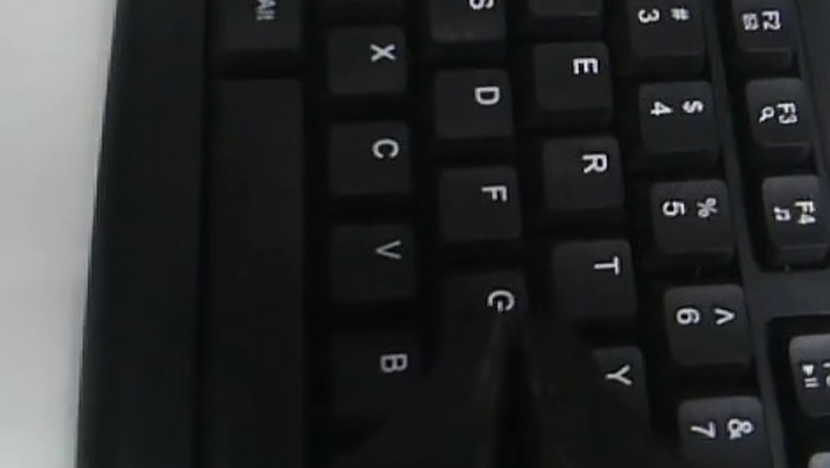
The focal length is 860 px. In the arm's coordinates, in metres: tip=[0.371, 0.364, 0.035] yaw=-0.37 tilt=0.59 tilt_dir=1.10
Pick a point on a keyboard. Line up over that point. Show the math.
Keyboard: at (465, 50)
Going straight down, the gripper lands at: (497, 408)
Gap right in the picture ≈ -0.007 m
Gap up in the picture ≈ 0.064 m
Picture right, in the arm's axes = (cos(yaw), sin(yaw)) = (cos(-0.37), sin(-0.37)) = (0.932, -0.362)
Picture up, in the arm's axes = (-sin(yaw), cos(yaw)) = (0.362, 0.932)
Move = gap right · picture right + gap up · picture up = -0.007 · (0.932, -0.362) + 0.064 · (0.362, 0.932) = (0.017, 0.062) m
Goal = tip + move = (0.371, 0.364) + (0.017, 0.062) = (0.388, 0.426) m
Distance to move = √(0.017² + 0.062²) = 0.064 m
Already lined up (within 0.02 m)? 0.064 ≥ 0.02, so no
